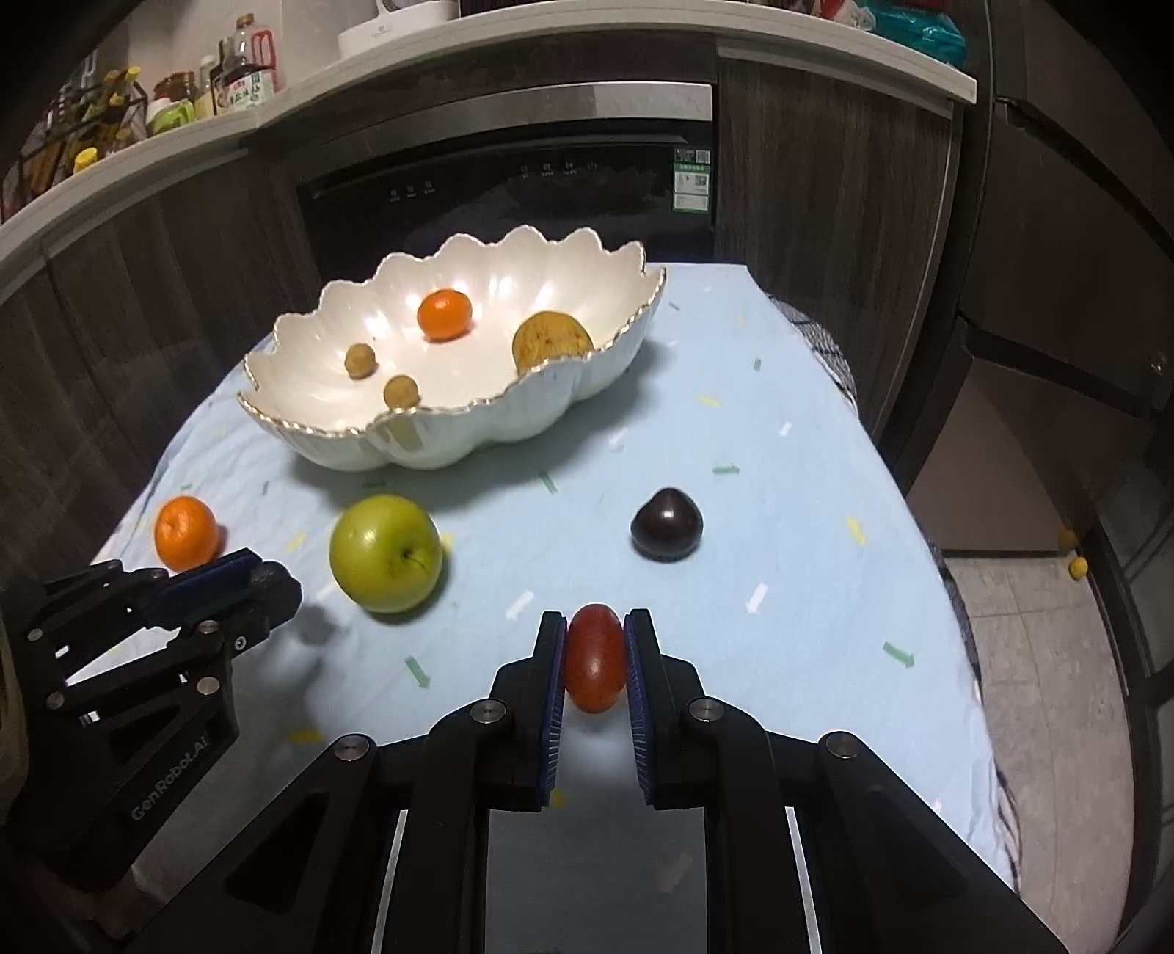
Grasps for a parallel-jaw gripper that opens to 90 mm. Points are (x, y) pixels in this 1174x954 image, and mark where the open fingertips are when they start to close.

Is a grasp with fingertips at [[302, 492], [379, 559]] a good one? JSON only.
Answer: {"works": false, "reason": "finger_hits_object"}

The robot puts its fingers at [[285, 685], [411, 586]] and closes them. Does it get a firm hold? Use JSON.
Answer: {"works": false, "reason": "finger_hits_object"}

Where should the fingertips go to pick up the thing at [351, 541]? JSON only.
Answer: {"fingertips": [[332, 617], [461, 525]]}

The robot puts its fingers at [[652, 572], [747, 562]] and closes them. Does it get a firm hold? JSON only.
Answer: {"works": false, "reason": "slips"}

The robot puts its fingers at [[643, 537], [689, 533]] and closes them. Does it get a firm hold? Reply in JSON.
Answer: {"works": false, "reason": "too_narrow"}

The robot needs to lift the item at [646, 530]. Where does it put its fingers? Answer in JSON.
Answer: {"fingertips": [[607, 530], [725, 539]]}

